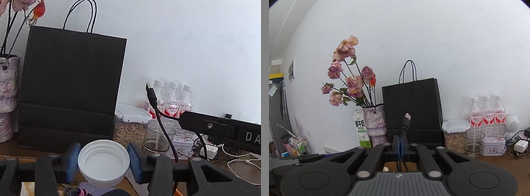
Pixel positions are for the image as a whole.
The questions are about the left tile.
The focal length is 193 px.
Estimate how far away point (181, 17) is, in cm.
60.4
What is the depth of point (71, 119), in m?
0.502
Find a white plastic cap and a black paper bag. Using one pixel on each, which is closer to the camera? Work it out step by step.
White plastic cap: at (103, 169), depth: about 13.0 cm
Black paper bag: at (70, 92), depth: about 48.7 cm
Comparison: 13.0 < 48.7
Closer: white plastic cap
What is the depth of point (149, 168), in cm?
10.1
